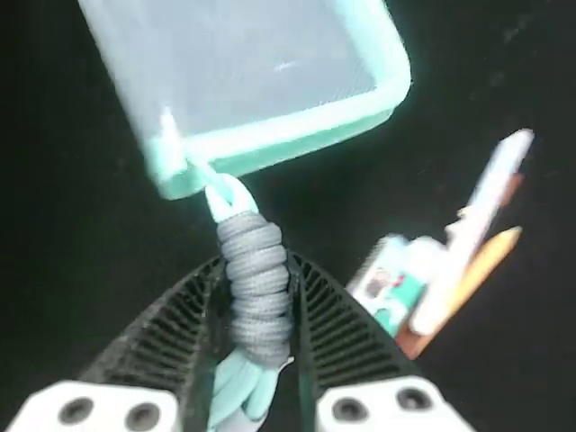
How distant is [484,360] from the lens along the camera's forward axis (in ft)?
0.869

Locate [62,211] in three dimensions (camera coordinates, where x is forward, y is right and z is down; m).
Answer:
(0.207, -0.111, 0.001)

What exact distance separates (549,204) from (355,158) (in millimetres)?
147

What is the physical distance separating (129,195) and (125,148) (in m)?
0.025

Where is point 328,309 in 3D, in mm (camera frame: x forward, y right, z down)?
(104, 12, 25)

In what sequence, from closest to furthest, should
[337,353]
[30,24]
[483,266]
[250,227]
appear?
[337,353], [250,227], [30,24], [483,266]

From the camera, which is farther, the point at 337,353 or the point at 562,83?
the point at 562,83

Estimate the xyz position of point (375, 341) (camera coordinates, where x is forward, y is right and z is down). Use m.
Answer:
(0.092, 0.021, 0.030)

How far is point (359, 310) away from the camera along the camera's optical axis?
0.103 meters

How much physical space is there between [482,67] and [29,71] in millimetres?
272

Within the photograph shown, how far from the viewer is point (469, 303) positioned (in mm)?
264

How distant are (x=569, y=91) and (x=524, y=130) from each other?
52mm

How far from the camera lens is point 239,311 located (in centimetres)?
11.0

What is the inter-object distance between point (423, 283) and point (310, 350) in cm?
17.8

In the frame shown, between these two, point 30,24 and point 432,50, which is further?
point 432,50

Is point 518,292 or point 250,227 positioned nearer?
point 250,227

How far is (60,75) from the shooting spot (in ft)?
0.689

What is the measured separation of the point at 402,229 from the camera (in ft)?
0.836

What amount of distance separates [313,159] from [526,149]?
154 mm

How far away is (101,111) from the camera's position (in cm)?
21.4

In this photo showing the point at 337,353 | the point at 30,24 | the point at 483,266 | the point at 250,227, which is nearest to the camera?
the point at 337,353

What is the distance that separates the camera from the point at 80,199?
20.9 cm

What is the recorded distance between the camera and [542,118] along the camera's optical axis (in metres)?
0.287
